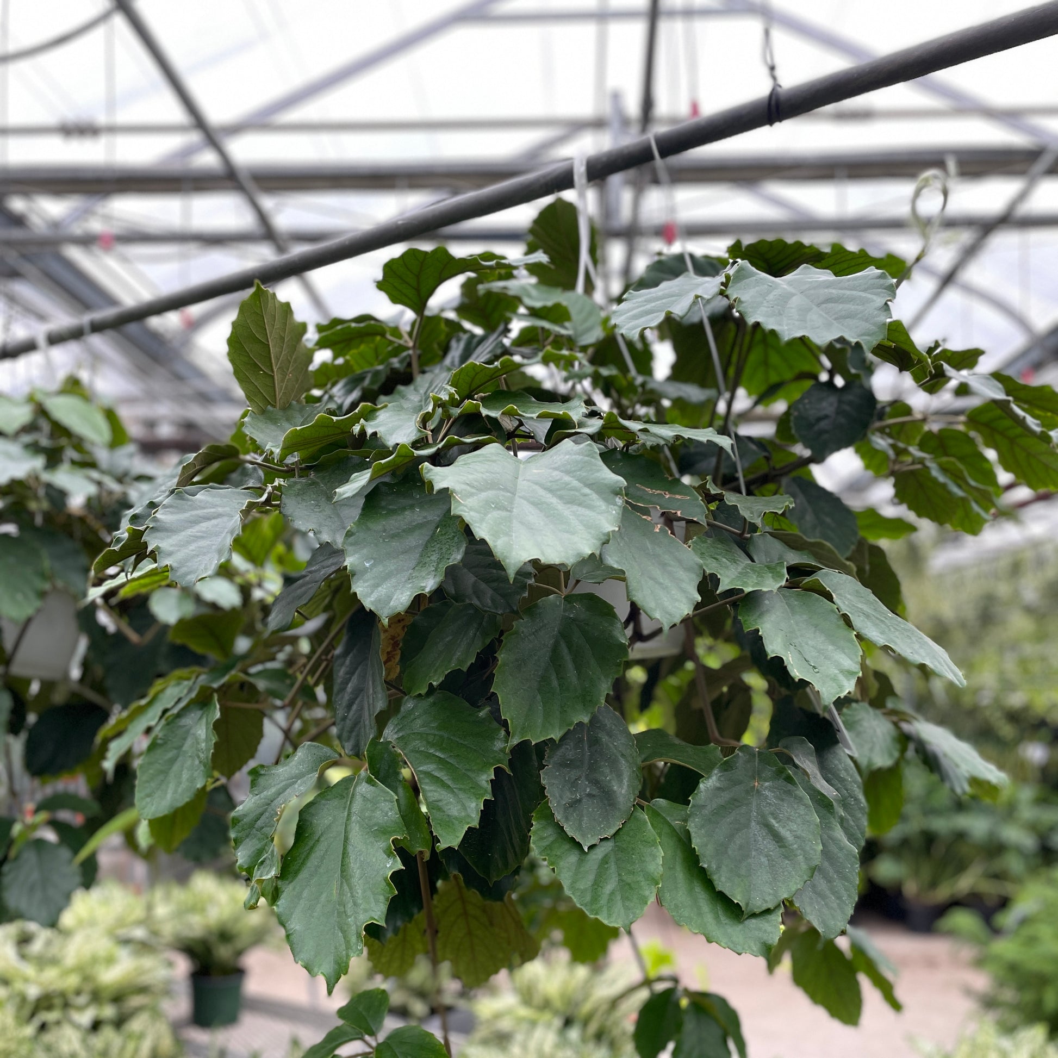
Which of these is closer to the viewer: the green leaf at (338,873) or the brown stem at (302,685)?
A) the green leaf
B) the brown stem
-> A) the green leaf
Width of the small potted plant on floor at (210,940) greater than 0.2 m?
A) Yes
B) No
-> A) Yes
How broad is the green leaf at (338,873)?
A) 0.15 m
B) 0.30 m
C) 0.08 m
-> C) 0.08 m
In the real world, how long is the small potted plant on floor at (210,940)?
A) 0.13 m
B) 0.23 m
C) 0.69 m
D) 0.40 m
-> D) 0.40 m
